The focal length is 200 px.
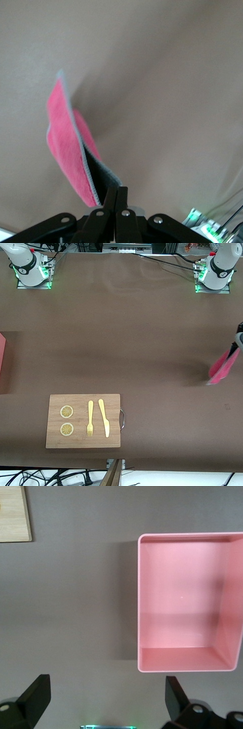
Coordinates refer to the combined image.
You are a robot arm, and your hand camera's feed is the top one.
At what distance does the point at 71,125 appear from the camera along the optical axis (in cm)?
29.2

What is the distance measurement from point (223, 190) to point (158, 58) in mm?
523

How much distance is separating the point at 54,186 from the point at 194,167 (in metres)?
0.437

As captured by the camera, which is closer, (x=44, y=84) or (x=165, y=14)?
(x=44, y=84)

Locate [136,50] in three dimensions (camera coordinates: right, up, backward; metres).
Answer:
(0.039, 0.192, -0.533)

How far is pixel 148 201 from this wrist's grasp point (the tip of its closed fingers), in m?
0.495

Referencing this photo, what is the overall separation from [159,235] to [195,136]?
1.859 ft

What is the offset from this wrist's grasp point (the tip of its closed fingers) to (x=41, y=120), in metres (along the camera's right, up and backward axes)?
(-0.195, 0.066, -0.333)

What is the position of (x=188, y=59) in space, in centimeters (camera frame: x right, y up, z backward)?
(20.0, 18.5, -57.7)

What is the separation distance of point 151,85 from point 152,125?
0.116 metres

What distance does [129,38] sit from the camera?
1.719 ft

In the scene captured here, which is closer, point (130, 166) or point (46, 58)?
point (46, 58)

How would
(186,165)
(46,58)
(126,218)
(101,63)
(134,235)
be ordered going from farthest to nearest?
(186,165), (101,63), (46,58), (126,218), (134,235)

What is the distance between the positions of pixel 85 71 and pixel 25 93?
0.155 m

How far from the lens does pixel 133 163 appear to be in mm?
580

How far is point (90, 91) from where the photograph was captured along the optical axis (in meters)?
0.518

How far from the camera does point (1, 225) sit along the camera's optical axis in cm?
50.8

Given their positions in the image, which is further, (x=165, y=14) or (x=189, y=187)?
(x=189, y=187)

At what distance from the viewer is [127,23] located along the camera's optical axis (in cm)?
51.7

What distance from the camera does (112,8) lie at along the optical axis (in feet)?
1.644

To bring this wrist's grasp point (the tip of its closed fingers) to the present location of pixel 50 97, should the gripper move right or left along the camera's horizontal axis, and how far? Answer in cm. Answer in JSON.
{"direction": "left", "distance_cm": 17.2}

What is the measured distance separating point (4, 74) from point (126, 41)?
306 mm

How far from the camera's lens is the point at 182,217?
0.659m

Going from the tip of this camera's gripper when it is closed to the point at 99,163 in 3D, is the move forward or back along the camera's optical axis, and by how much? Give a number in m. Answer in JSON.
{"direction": "forward", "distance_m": 0.055}

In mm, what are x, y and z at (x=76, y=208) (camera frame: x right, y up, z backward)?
(-128, -247, -554)

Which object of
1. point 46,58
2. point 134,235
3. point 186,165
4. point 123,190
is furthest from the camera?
point 186,165

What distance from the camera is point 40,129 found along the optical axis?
0.499m
